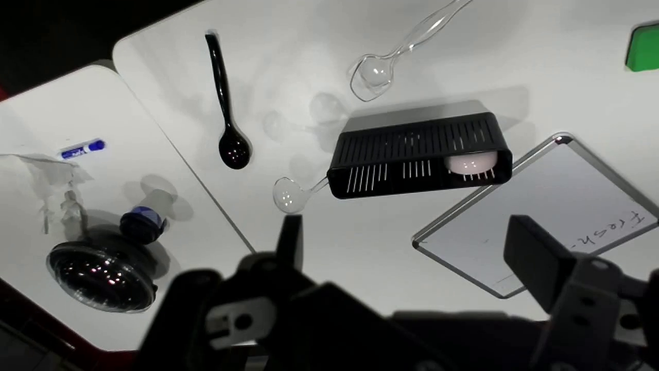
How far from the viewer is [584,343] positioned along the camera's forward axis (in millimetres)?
77

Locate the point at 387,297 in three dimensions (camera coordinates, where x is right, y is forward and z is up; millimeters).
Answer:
(140, 945, -278)

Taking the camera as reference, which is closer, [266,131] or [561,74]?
[561,74]

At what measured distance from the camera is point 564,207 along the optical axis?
0.681 meters

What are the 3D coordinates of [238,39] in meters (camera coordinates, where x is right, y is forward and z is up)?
(-0.141, 0.573, 0.223)

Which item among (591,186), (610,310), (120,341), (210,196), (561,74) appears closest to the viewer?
(610,310)

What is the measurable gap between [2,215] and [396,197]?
3.350ft

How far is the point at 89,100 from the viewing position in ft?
2.293

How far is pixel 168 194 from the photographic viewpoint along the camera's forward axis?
32.67 inches

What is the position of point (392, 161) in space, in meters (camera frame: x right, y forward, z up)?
(0.087, 0.541, 0.036)

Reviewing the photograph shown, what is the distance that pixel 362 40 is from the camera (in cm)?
54.7

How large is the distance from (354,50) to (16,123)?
28.10 inches

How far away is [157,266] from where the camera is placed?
3.372 feet

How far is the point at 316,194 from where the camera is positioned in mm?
756

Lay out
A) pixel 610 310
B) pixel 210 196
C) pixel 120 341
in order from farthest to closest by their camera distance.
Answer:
1. pixel 120 341
2. pixel 210 196
3. pixel 610 310

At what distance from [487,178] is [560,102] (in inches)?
6.31

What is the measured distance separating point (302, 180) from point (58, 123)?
499 millimetres

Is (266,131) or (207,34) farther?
(266,131)

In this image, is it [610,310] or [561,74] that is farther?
[561,74]

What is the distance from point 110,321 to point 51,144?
0.779 metres

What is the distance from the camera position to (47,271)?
3.780ft

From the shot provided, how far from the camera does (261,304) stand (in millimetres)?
112

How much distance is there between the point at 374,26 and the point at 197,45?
0.899 feet
